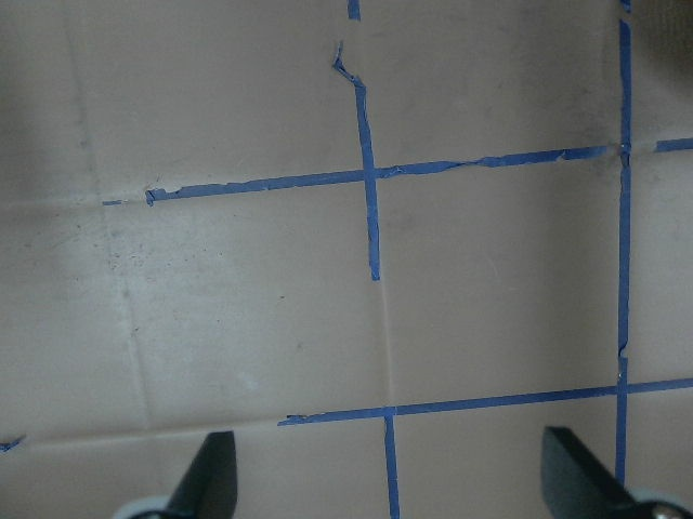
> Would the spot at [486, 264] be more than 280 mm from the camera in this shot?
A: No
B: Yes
B
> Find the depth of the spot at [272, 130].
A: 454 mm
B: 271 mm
A
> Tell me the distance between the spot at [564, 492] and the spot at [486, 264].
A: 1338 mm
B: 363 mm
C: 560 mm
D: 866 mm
B
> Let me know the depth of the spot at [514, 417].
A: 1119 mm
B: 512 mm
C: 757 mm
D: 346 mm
B
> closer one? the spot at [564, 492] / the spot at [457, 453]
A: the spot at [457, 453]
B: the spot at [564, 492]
B
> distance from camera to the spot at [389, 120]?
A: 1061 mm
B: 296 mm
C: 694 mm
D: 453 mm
D
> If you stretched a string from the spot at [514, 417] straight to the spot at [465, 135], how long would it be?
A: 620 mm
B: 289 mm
B
